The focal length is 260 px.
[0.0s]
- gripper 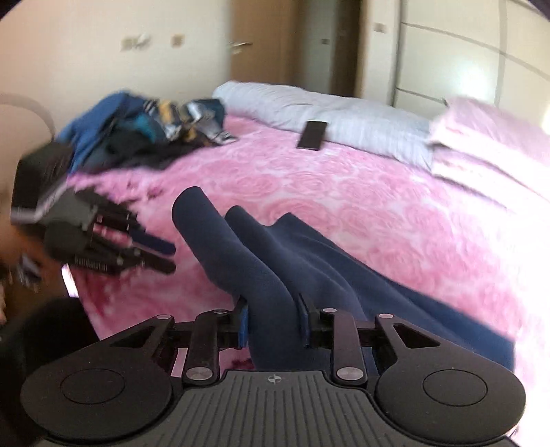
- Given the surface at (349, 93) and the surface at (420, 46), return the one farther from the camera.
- The surface at (349, 93).
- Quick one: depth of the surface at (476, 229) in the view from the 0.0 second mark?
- Around 0.36 meters.
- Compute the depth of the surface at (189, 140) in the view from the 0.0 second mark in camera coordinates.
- Around 0.61 meters.
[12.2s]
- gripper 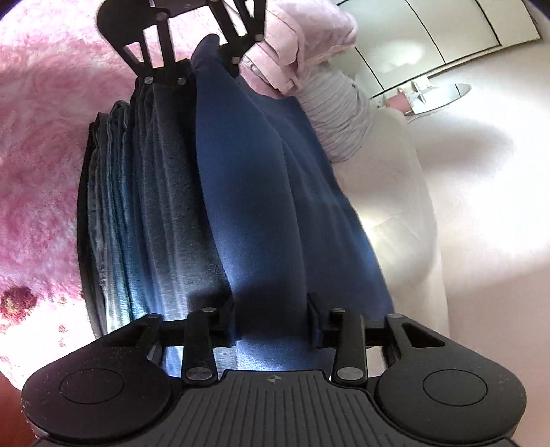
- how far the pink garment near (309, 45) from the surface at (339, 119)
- Around 0.27 meters.
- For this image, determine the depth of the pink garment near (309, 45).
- Around 0.60 meters.
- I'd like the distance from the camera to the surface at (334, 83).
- Around 0.78 meters.
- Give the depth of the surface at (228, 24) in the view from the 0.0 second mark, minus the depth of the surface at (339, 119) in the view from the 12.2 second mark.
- 0.75 meters.
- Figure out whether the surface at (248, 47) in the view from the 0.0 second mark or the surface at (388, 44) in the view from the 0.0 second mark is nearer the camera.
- The surface at (388, 44) in the view from the 0.0 second mark.
